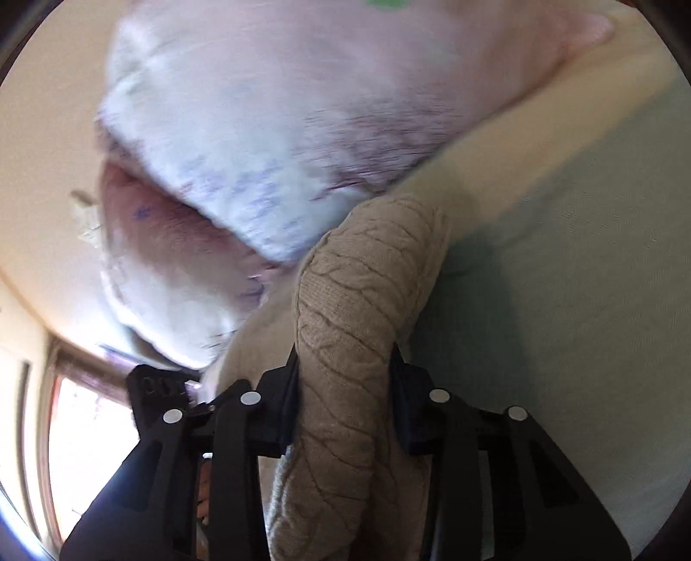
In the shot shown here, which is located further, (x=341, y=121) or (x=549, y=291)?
(x=341, y=121)

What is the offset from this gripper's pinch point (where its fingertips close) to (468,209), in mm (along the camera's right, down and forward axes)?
(68, -80, 6)

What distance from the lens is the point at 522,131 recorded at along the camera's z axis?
107 mm

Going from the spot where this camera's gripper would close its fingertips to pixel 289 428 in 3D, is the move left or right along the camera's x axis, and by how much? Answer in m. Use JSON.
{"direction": "left", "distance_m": 0.020}

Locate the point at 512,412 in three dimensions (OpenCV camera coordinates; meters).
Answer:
(0.053, 0.040, 0.066)

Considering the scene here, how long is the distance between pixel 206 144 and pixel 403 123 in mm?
137

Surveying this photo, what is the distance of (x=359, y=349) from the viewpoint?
91mm

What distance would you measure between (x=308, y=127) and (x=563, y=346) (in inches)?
6.88

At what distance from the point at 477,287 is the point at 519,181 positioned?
0.061 meters

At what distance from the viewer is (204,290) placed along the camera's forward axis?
0.333 m

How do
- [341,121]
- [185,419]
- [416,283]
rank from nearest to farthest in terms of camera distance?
[185,419] < [416,283] < [341,121]

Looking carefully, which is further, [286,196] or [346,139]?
[286,196]

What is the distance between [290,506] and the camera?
0.211 ft

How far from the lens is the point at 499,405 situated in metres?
0.091

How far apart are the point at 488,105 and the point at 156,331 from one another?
1.814 ft

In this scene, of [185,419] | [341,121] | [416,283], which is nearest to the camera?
[185,419]

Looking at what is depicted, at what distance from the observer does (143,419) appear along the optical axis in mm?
186

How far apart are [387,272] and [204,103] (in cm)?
15.7

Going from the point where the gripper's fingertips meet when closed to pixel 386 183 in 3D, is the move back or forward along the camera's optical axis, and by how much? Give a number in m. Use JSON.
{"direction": "forward", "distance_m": 0.059}

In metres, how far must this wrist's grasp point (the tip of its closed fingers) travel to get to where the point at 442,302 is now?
0.058

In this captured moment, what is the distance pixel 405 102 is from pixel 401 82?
0.014 metres

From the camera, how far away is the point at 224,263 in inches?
13.05

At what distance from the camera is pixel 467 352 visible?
4.47 inches

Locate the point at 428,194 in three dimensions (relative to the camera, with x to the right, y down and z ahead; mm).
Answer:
(54, -60, 162)

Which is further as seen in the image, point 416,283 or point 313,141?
point 313,141

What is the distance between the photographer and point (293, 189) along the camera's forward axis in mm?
194

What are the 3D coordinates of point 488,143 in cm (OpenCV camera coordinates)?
(8.5, -8.5, 12.6)
